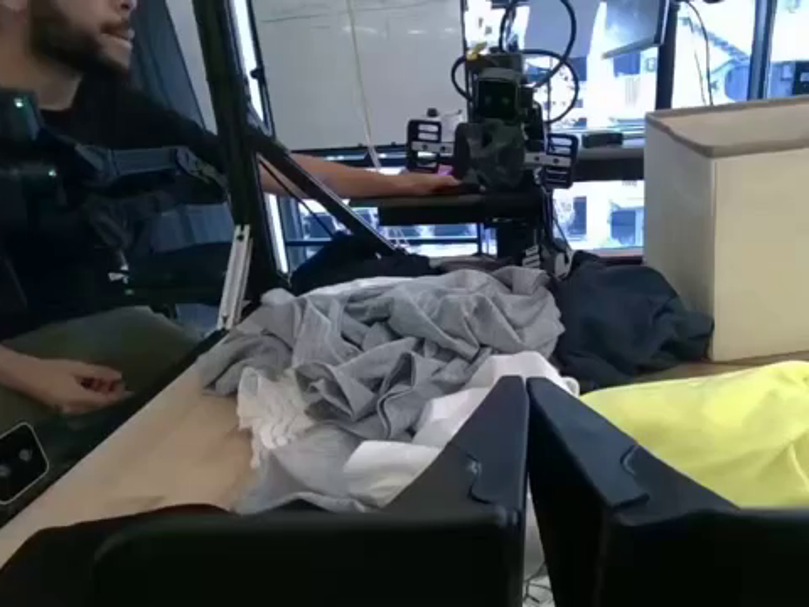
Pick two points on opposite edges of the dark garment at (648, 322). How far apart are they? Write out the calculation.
True size ≈ 13.4 cm
Edge pixels: (563, 322), (712, 322)
Size in the image = 712 − 563 = 149 px
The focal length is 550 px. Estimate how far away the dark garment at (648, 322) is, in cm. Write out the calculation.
Depth = focal length × true size ÷ size in the image = 550 × 13.4 ÷ 149 = 49.5 cm
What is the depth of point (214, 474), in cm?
40.4
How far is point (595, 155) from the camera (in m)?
0.863
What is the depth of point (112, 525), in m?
0.337
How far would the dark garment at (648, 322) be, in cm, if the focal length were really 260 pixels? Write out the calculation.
Depth = focal length × true size ÷ size in the image = 260 × 13.4 ÷ 149 = 23.4 cm
